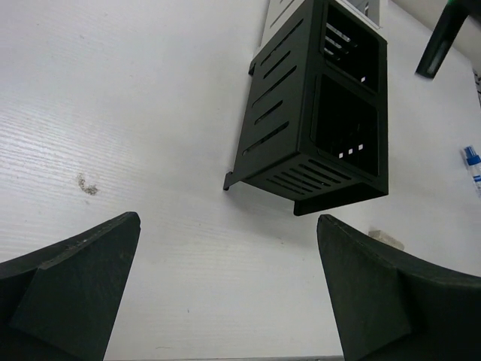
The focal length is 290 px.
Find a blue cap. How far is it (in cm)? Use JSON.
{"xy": [473, 159], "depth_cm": 60.0}
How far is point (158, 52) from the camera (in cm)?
33.2
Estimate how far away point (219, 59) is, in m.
0.371
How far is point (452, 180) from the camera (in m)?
0.568
